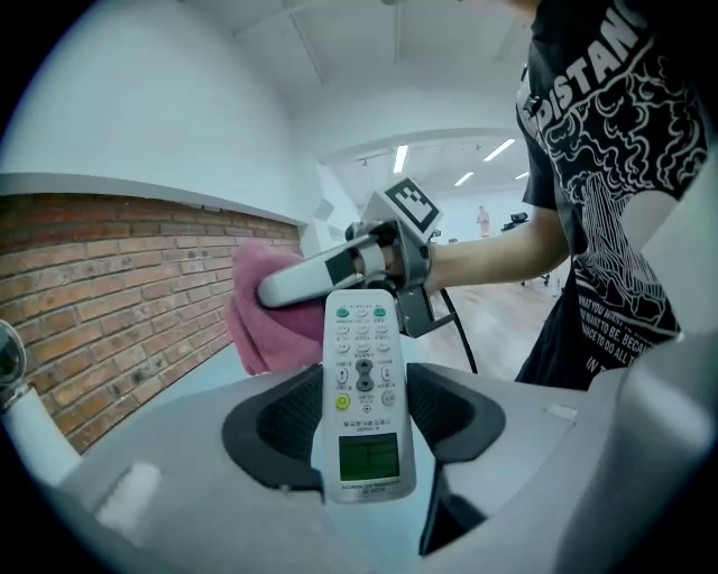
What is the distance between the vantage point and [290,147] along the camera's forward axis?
1.402 m

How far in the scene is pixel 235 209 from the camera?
74.4 cm

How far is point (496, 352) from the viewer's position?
1187 mm

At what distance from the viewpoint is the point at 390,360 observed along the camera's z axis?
0.295 feet

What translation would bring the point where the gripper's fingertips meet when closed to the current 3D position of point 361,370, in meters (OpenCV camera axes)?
(-0.008, -0.004, -0.023)

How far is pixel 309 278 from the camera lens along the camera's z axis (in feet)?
0.385

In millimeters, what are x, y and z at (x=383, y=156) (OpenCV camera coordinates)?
(420, -2568, 2991)

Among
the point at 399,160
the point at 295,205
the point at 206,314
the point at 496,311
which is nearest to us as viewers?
the point at 206,314

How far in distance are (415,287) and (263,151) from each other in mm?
1456

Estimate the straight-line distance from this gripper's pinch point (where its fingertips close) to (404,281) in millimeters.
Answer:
69

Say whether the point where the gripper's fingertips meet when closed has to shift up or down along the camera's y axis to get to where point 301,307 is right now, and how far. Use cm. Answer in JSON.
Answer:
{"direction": "up", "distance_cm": 3.3}

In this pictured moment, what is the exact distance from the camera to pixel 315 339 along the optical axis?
125mm

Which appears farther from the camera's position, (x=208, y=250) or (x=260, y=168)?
(x=260, y=168)

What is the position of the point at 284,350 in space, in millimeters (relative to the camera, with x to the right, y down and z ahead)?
(-54, 48, 106)

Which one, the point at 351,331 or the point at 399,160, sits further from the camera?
the point at 399,160

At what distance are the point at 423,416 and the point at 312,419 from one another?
0.056 meters

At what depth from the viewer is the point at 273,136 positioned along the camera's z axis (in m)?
1.086

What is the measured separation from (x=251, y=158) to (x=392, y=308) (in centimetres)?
129.6

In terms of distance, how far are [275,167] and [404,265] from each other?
149.9cm

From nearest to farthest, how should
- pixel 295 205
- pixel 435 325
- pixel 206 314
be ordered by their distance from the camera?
pixel 435 325
pixel 206 314
pixel 295 205

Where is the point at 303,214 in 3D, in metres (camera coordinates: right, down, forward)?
(-0.563, -0.639, 1.504)

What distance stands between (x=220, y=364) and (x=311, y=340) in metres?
0.646

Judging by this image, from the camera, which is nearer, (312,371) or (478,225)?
(312,371)

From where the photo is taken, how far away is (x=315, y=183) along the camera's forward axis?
1.502 metres

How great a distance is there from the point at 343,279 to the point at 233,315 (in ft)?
0.292

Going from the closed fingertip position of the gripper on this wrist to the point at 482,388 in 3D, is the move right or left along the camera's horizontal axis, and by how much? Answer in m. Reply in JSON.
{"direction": "right", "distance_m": 0.039}

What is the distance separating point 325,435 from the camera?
0.228 feet
